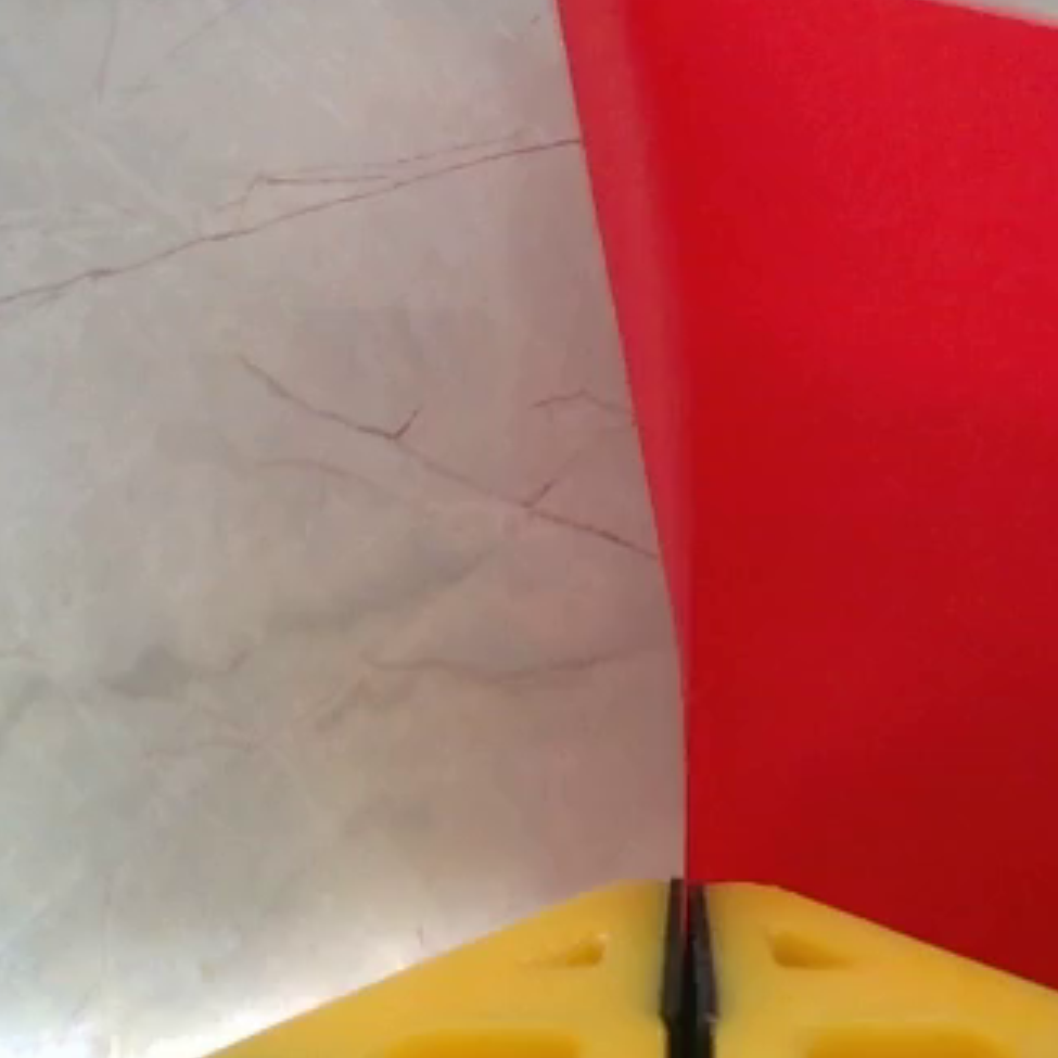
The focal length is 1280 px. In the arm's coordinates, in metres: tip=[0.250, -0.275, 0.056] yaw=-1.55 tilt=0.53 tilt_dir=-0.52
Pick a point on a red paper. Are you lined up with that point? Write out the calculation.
Red paper: pixel (1046, 340)
Where the gripper would land: (575, 811)
Error right in the picture ≈ 0.043 m
Error up in the picture ≈ 0.047 m
Picture right, in the arm's axes = (cos(yaw), sin(yaw)) = (cos(-1.55), sin(-1.55)) = (0.021, -1.000)
Picture up, in the arm's axes = (-sin(yaw), cos(yaw)) = (1.000, 0.021)
Move = error right · picture right + error up · picture up = 0.043 · (0.021, -1.000) + 0.047 · (1.000, 0.021) = (0.048, -0.042) m
Target = tip + move = (0.250, -0.275) + (0.048, -0.042) = (0.298, -0.317) m
Length of the move = √(0.048² + (-0.042)²) = 0.064 m
Lined up (within 0.02 m)? 0.064 ≥ 0.02, so no
